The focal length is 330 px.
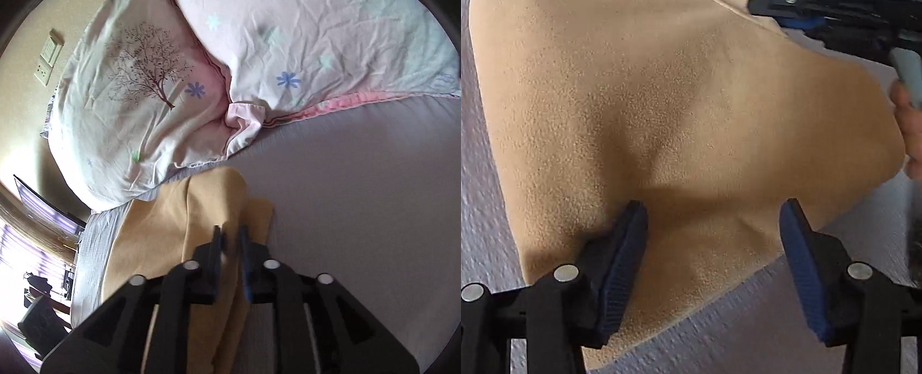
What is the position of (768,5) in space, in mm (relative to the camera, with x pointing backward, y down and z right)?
(-209, -129, 55)

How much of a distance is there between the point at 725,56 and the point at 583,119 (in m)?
0.089

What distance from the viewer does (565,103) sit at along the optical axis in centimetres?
11.0

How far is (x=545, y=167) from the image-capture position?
3.99 inches

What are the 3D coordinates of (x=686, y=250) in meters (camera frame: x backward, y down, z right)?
(-0.127, 0.024, -0.002)

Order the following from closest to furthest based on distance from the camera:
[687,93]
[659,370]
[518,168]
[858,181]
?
1. [518,168]
2. [659,370]
3. [687,93]
4. [858,181]

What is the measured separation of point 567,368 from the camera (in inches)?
2.13

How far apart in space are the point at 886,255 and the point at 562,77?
0.234 meters

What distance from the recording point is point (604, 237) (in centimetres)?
10.1

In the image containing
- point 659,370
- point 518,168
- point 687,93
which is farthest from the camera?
point 687,93

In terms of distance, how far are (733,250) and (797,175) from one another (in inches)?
1.94

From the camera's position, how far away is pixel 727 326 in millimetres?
143

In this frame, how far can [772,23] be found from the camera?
20.6cm

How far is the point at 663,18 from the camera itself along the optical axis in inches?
6.35

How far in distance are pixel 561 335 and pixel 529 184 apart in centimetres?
5.5

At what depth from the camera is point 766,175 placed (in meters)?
0.147

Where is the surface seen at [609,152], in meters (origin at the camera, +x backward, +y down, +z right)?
(-0.114, -0.011, -0.029)

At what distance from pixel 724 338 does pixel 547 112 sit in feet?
0.387

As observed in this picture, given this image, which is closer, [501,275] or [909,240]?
[501,275]

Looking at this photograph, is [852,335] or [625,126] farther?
[625,126]

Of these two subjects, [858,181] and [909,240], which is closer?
[858,181]

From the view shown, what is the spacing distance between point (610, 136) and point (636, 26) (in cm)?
6.6

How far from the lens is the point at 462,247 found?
111 millimetres
